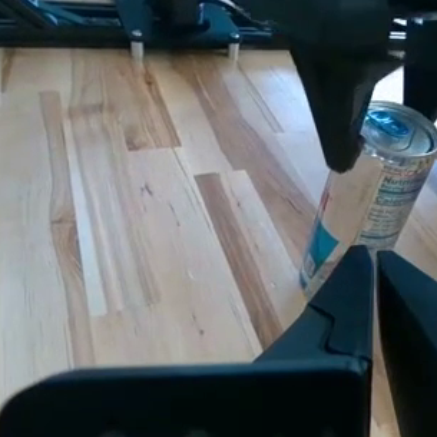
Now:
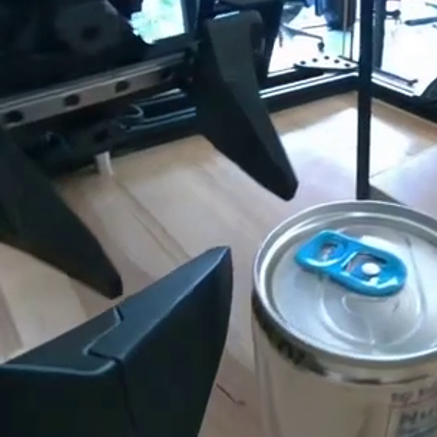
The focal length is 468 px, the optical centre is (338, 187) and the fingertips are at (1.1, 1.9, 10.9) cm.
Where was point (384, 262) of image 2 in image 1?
[401, 127]
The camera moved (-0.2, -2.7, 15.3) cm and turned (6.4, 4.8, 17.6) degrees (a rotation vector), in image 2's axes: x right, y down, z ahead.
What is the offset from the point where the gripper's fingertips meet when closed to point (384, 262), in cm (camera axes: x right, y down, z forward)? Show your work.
In image 1: (401, 127)
Lens distortion: small
Corrected for the turn = (401, 127) rotated by (-6.4, -4.8, -17.6) degrees = (349, 169)
Disparity in y = 169 - 262 = -93 px
Pixels from centre = 169 - 187 = -18 px
Depth = (focal length × move down - pixels from centre × move ahead) / disparity = (468 × (-2.7) - (-18) × 15.3) / (-93) = (-1263.6 - (-275.4)) / (-93) = -988.2 / (-93) = 10.6 cm
Right of the camera = (x - centre x) × depth / focal length = (384 - 338) × 10.6 / 468 = 1.0 cm
Down from the camera = (y - centre y) × depth / focal length = (262 - 187) × 10.6 / 468 = 1.7 cm
From the fingertips = (right, down, depth) - fingertips = (1.0, 1.7, 10.6) - (1.1, 1.9, 10.9) = (-0.1, -0.2, -0.3) cm
Would the fingertips close on that exact spot? yes
